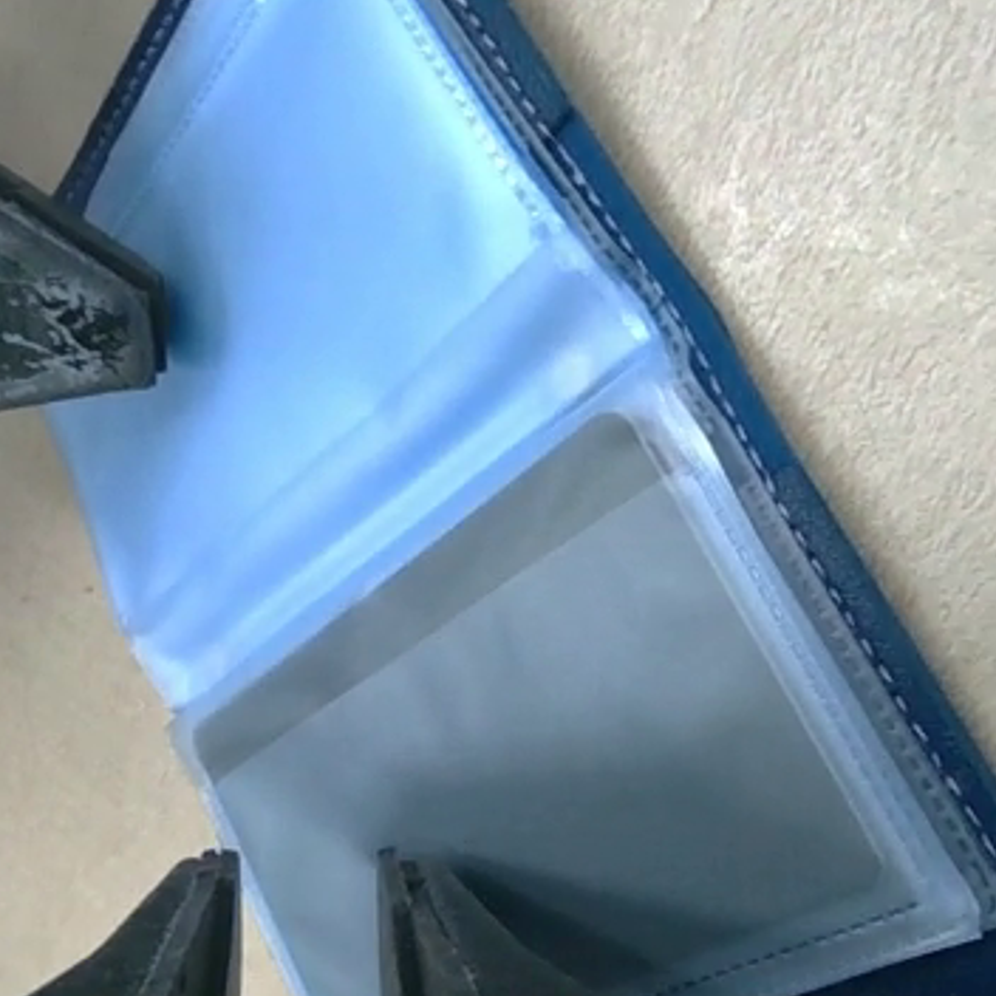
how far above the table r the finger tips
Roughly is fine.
I'd estimate 23 millimetres.
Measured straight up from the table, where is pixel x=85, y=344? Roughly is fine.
Its height is 26 millimetres.
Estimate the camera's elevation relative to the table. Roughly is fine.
It's 124 millimetres up.
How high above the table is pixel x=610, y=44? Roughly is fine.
It's 0 millimetres up.
